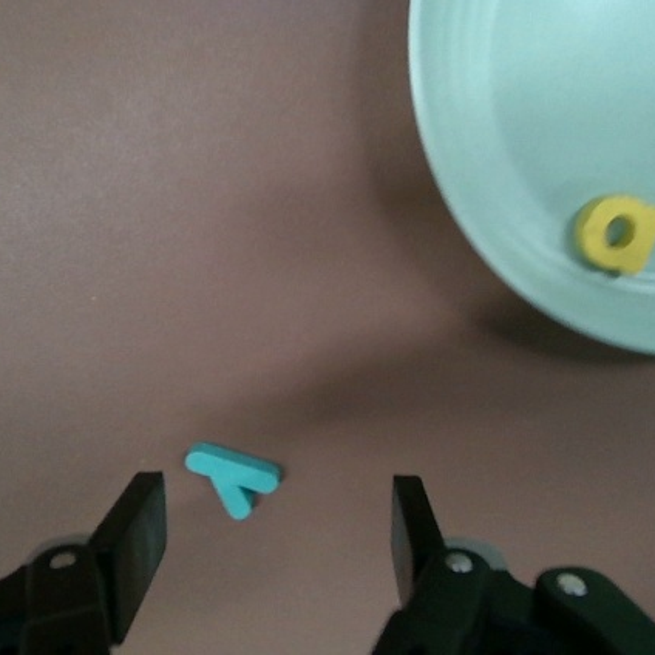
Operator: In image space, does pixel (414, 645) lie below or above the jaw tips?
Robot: below
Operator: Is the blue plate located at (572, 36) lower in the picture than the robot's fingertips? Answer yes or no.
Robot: no
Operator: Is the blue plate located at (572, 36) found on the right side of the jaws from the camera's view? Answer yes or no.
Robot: yes
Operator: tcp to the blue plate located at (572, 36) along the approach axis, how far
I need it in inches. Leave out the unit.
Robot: 1.7
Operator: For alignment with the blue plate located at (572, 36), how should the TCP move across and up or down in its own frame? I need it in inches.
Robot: 3.6 right, 5.4 up
